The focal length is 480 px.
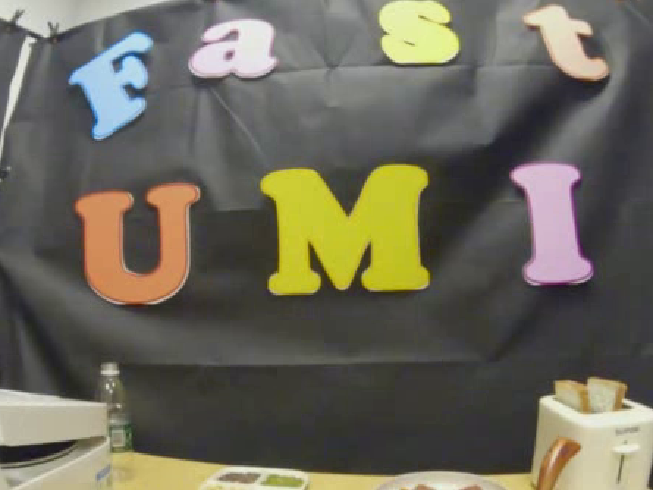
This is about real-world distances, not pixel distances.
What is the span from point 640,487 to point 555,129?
2.885ft

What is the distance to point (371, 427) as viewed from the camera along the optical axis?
0.918 m

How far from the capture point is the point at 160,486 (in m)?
0.616

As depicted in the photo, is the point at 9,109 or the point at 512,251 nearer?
the point at 512,251

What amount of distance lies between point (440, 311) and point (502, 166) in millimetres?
397

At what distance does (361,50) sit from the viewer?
1.125 metres

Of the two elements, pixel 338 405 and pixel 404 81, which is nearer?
pixel 338 405

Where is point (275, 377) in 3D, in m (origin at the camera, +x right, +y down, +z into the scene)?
(-0.106, 0.319, 0.962)

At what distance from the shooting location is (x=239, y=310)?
993 mm

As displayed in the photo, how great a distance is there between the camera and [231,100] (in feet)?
3.592

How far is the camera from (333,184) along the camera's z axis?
1.039m

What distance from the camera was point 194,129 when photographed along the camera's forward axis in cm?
105.1

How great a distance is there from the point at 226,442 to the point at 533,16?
149.5 centimetres

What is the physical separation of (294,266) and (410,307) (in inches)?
10.41

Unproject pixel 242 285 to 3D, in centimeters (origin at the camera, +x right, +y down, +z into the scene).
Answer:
(-17.7, 9.6, 98.9)

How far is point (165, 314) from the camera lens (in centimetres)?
96.7

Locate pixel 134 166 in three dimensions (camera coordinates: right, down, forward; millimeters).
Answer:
(-440, -221, 1030)

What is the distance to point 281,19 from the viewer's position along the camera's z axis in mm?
1152

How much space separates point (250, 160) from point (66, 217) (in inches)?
18.30

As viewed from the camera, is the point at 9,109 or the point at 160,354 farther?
the point at 9,109

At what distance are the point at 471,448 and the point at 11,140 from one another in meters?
1.485
